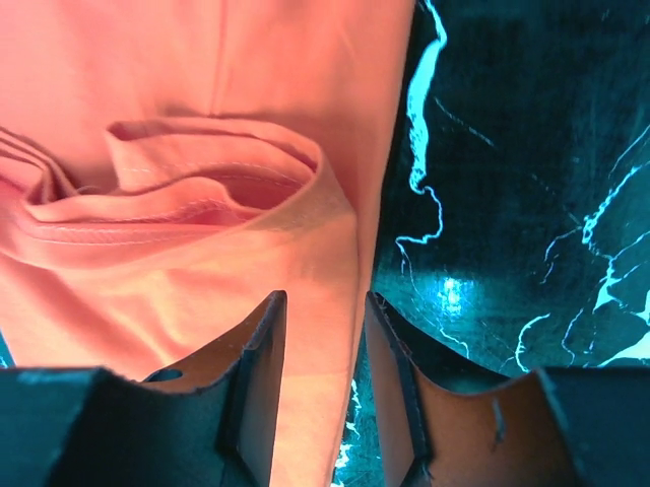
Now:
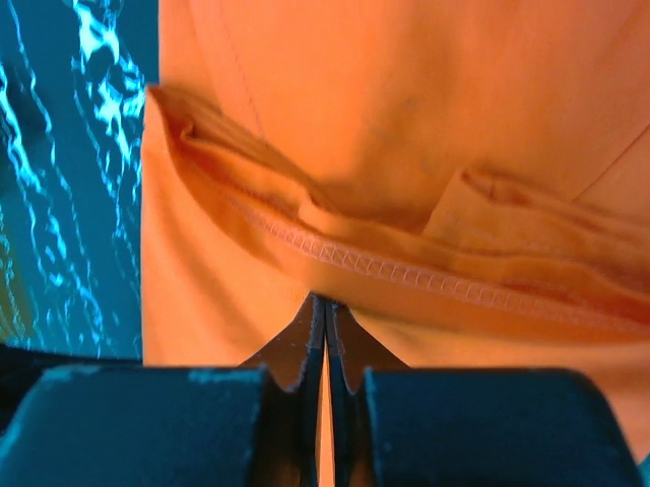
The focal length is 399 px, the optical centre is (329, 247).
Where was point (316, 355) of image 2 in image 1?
on the gripper
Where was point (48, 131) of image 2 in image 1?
out of view
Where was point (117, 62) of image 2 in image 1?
out of view
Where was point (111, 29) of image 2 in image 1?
out of view
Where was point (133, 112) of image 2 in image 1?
out of view
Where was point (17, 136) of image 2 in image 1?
out of view
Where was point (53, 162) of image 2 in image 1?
out of view
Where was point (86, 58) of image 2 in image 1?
out of view
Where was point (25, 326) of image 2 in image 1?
out of view
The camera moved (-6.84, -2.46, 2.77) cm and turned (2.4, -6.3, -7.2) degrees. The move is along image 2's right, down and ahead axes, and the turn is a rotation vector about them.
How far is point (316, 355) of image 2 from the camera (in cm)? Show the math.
Match in image 1: it moves with the camera, so can't triangulate
Estimated depth ≈ 8.7 cm
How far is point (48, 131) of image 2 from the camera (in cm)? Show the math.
Match in image 1: out of view, so can't triangulate
Estimated depth ≈ 23.1 cm
